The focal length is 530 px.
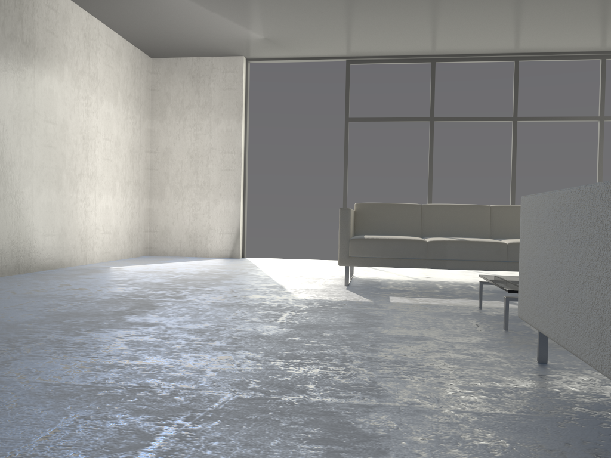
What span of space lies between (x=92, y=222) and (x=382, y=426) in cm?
478

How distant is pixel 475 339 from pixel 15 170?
12.3 ft

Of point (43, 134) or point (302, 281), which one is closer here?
point (302, 281)

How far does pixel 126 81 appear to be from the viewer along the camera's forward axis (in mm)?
6039

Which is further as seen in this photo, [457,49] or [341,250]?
[457,49]

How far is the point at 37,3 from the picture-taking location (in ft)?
14.7

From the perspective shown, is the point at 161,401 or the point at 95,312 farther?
the point at 95,312

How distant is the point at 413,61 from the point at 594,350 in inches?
224

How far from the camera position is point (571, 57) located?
6.15 m

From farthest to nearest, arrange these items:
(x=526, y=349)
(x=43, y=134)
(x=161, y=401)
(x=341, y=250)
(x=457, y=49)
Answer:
(x=457, y=49) > (x=43, y=134) > (x=341, y=250) > (x=526, y=349) > (x=161, y=401)

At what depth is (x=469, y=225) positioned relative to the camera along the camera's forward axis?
444cm

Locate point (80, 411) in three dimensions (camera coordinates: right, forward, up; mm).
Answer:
(-562, 1323, -456)

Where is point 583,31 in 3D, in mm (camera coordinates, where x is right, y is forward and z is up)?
(2872, 5460, 2035)

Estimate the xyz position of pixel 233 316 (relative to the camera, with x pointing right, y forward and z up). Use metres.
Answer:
(-0.36, 2.64, -0.44)

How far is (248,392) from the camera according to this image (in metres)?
1.49

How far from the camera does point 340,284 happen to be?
13.4 ft

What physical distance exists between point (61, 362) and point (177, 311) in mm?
1017

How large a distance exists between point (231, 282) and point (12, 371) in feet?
7.95

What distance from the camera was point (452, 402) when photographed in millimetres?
1444

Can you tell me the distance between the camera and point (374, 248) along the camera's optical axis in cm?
395

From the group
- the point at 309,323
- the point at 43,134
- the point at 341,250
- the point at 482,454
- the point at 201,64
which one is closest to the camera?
the point at 482,454

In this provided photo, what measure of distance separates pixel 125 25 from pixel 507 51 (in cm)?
428

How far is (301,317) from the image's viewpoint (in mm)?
2664
